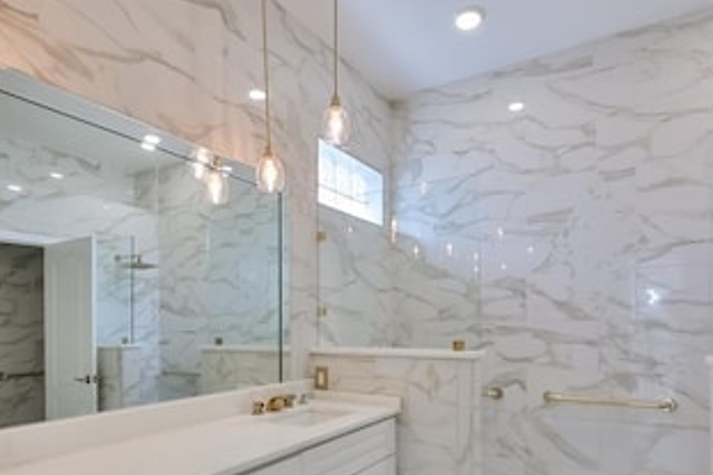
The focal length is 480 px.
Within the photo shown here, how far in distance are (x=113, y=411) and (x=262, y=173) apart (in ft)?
3.52

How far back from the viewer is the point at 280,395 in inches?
89.0

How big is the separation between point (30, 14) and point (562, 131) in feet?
9.12

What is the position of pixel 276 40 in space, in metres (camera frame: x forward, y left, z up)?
(2.65, 0.42, 0.95)

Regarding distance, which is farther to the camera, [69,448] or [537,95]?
[537,95]

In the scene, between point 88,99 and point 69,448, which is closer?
point 69,448

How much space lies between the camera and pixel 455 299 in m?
3.36

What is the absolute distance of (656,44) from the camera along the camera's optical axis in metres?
3.01

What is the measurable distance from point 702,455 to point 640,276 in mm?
1029

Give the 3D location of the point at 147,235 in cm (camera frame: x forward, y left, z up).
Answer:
(189, 83, -2)

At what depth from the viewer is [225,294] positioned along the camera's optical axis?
7.30 feet

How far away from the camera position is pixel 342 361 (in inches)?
97.3

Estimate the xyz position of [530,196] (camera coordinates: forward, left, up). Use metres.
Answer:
(3.21, -1.11, 0.21)

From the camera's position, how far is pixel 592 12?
2.90m

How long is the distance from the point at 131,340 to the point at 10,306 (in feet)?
1.38

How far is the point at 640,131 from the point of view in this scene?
297 centimetres

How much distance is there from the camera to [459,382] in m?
2.16

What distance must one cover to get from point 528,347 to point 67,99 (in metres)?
2.75

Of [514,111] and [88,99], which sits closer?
[88,99]

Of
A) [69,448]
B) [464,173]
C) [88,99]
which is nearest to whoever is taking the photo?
[69,448]

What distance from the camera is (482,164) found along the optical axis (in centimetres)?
341

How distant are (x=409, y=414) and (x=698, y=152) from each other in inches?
84.4

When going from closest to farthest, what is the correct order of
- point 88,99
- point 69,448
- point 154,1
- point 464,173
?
point 69,448 → point 88,99 → point 154,1 → point 464,173
